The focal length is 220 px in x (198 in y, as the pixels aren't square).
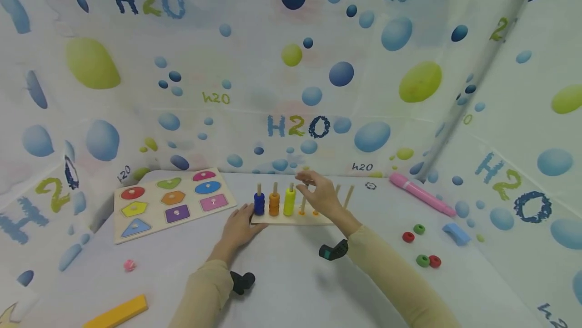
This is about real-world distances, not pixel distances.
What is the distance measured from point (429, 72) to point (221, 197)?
0.724 meters

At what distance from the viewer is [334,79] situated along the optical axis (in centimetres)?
60.4

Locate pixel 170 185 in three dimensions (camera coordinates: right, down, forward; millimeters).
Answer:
(-399, 77, 684)

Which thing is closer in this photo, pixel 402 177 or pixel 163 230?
pixel 163 230

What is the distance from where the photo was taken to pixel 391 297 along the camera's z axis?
37.0cm

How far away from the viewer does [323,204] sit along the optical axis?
0.464 meters

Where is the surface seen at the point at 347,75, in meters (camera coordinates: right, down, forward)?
(0.138, -0.269, 0.601)

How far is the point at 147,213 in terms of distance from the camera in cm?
58.7

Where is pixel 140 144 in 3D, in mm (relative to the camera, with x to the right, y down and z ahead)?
(-516, -69, 715)

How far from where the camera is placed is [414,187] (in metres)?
0.775

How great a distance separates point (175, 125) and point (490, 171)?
89.4 centimetres

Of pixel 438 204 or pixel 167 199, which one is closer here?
pixel 167 199

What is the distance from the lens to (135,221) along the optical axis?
56.3cm

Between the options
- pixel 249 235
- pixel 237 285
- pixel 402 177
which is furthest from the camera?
pixel 402 177

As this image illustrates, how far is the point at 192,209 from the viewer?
61.4cm

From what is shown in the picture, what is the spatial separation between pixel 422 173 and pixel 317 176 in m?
0.568

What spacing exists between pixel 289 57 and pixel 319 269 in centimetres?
58.1

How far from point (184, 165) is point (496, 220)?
0.939 meters

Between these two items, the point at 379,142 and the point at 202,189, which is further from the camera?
the point at 379,142

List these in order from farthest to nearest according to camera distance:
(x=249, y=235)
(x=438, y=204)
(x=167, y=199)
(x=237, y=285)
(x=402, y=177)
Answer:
(x=402, y=177)
(x=438, y=204)
(x=167, y=199)
(x=249, y=235)
(x=237, y=285)

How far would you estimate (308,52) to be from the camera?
0.554 meters

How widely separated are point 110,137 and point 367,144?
0.786 metres

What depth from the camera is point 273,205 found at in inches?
23.52
